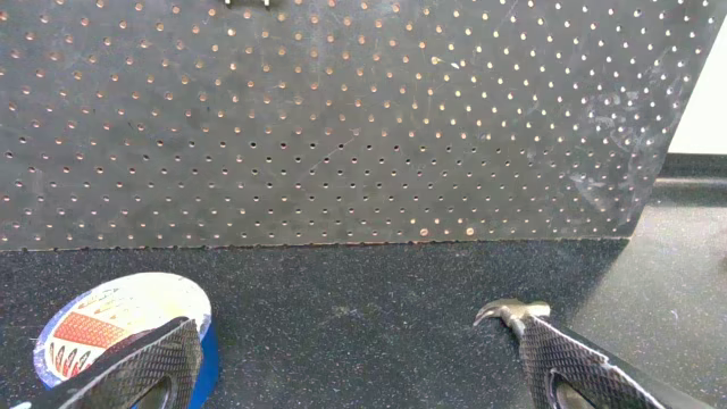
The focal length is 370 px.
does the gripper need to shift left to line up with the tape roll
Answer yes or no.
yes
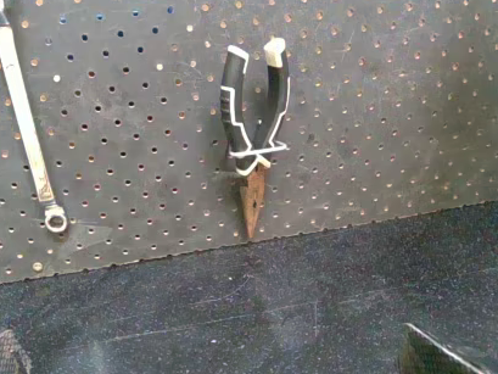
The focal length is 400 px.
does the gripper need to shift left to line up with the pegboard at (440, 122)
Answer yes or no.
no
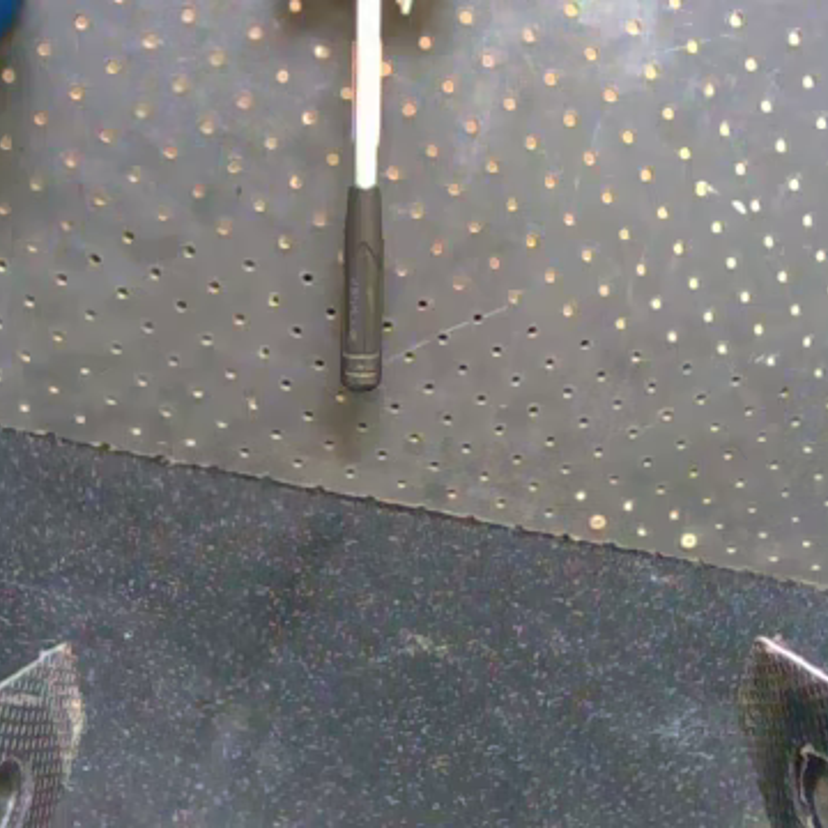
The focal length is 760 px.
does the gripper need to shift left to line up with the dark handle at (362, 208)
Answer yes or no.
yes
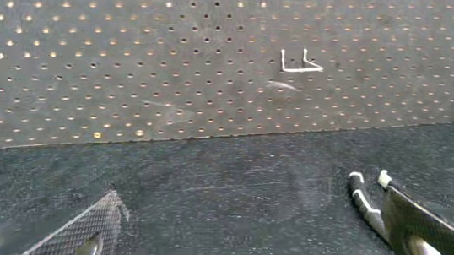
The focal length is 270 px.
does the gripper need to shift left to line up with the pegboard at (131, 45)
Answer yes or no.
yes
